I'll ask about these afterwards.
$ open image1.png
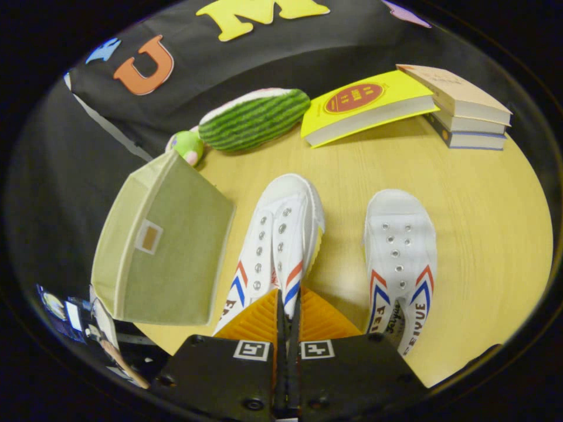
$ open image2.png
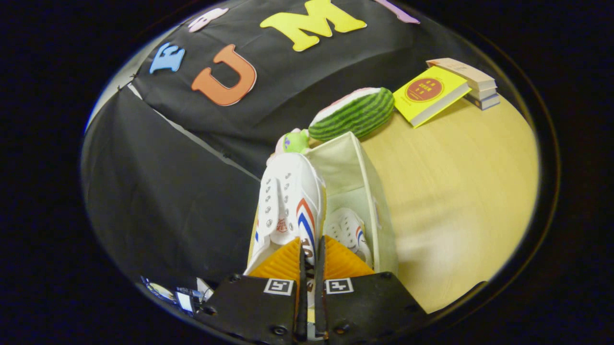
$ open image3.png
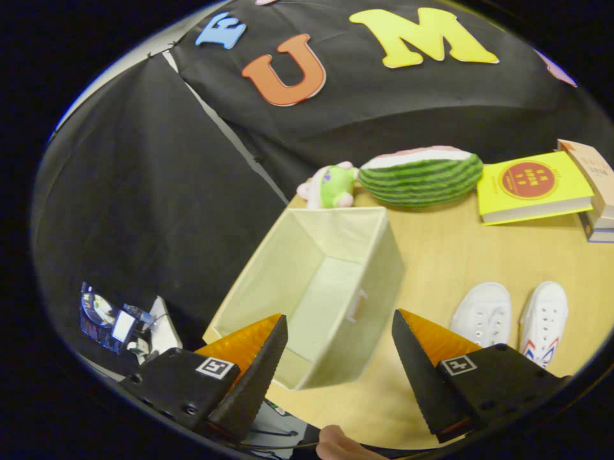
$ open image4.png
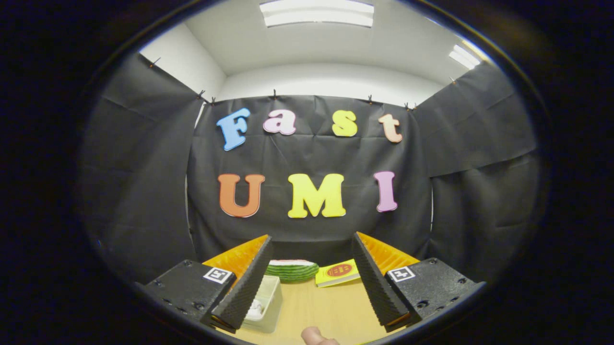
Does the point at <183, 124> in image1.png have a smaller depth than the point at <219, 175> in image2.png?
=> yep
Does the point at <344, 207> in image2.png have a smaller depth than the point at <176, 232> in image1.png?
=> nope
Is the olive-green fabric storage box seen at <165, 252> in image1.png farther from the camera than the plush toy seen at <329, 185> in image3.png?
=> nope
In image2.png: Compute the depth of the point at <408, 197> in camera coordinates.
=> 271 mm
